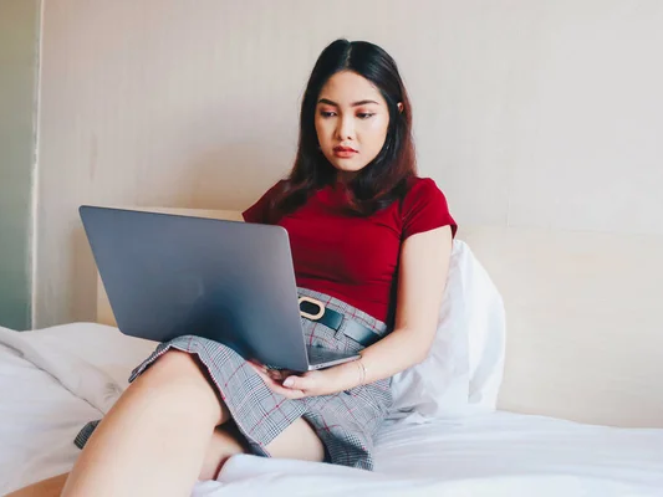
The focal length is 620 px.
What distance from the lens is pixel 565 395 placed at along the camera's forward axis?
1.18 metres

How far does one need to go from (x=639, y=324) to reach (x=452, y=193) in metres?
0.46

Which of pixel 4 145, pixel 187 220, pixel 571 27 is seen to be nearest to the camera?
pixel 187 220

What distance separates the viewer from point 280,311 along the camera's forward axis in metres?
0.73

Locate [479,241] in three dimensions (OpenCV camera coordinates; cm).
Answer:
(30, -1, 126)

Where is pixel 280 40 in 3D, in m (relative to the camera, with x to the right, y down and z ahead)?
(-0.13, -0.53, 1.57)

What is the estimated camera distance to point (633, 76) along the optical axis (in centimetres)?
117

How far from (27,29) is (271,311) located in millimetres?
1796

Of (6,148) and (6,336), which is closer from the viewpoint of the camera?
(6,336)

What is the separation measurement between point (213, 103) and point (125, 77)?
1.16 feet

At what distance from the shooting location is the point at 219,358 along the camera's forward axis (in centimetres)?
74

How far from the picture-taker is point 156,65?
1789 millimetres

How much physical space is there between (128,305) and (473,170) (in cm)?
78

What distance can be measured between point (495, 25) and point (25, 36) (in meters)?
1.57

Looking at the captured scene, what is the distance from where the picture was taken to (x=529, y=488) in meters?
0.71

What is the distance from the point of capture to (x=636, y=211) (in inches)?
46.2

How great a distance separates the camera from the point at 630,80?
1173 millimetres

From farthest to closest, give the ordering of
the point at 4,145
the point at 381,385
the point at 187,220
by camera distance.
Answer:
the point at 4,145, the point at 381,385, the point at 187,220

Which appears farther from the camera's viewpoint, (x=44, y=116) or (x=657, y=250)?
(x=44, y=116)

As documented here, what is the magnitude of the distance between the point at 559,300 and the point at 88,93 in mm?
1525

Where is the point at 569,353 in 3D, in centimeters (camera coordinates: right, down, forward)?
(45, 20, 117)

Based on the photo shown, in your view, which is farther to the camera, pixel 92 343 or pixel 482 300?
pixel 92 343

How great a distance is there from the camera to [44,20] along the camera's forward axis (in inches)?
80.9
